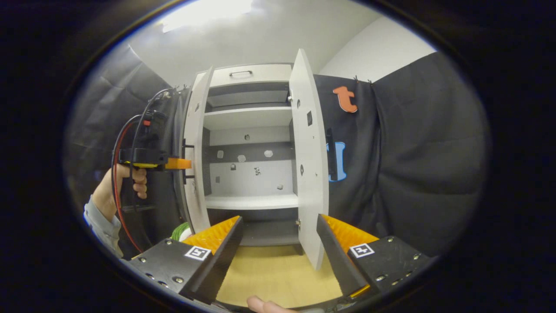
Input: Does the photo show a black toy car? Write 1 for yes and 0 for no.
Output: 0
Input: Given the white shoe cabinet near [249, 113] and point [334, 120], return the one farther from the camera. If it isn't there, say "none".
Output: point [334, 120]
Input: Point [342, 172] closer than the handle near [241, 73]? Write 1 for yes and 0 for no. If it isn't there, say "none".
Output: 0
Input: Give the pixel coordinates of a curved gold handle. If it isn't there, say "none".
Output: none
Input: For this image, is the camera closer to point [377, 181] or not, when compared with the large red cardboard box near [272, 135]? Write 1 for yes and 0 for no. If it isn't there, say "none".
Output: none
